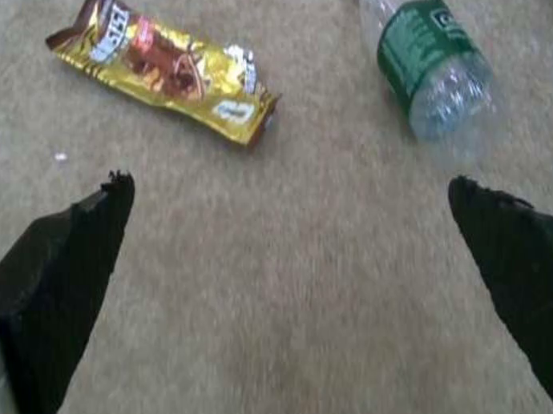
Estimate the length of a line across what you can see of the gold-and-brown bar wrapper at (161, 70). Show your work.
Real size ≈ 7.0 cm
Endpoints: (147, 103), (179, 30)
Size in the image = √((179 − 147)² + (103 − 30)²) = 80 px
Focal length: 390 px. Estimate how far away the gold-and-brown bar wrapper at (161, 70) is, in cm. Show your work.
Distance from the camera = focal length × real size / size in the image = 390 × 7.0 / 80 = 34.1 cm
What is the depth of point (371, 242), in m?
0.266
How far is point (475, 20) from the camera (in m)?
0.357
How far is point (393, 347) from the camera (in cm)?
23.5
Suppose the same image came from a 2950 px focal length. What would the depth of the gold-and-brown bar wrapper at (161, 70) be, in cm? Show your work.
Distance from the camera = focal length × real size / size in the image = 2950 × 7.0 / 80 = 258.1 cm
